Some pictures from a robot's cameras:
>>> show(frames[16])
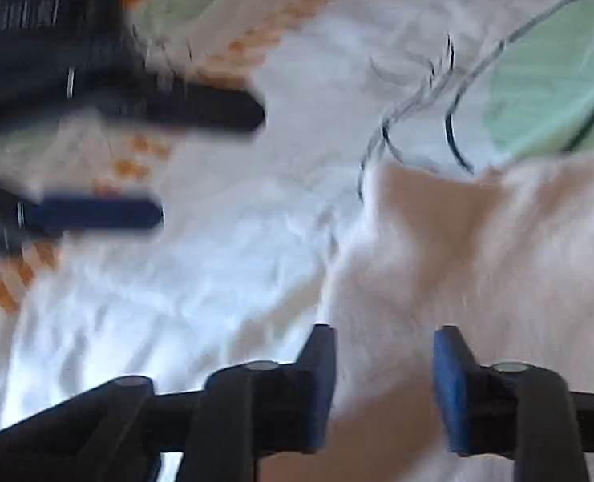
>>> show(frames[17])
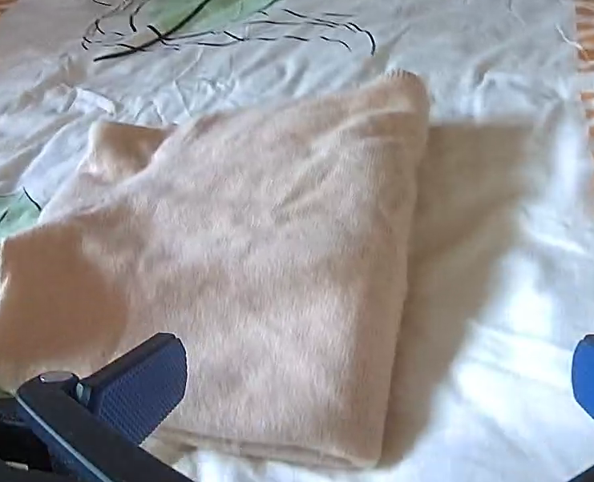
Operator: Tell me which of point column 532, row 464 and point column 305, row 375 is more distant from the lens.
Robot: That's point column 305, row 375.
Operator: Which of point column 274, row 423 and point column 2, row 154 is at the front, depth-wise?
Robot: I'd say point column 274, row 423.
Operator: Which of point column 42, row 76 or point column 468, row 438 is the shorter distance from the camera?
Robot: Point column 468, row 438, it seems.
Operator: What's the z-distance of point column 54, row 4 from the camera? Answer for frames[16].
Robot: Estimated at 0.11 metres.
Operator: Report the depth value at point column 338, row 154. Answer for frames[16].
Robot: That's 0.40 metres.
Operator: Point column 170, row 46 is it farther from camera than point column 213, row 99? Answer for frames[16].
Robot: yep
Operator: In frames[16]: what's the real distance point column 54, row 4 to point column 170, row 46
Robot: Approximately 0.64 metres.
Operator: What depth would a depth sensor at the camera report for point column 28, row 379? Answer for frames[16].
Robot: Depth: 0.38 metres.
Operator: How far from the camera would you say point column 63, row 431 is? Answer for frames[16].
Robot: Estimated at 0.08 metres.
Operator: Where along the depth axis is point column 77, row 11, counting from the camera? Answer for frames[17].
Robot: Depth: 0.70 metres.
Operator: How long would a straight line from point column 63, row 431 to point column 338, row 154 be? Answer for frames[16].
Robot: Straight line: 0.33 metres.
